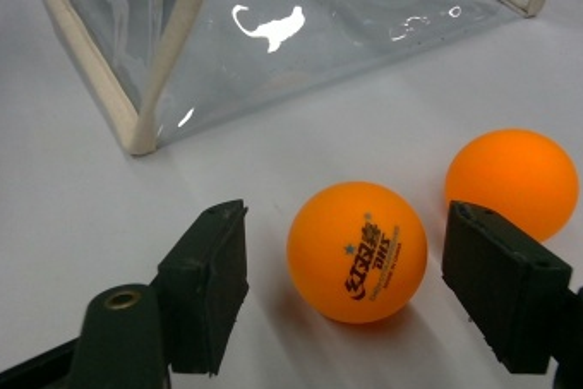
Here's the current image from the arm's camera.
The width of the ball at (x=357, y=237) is 0.036 metres.
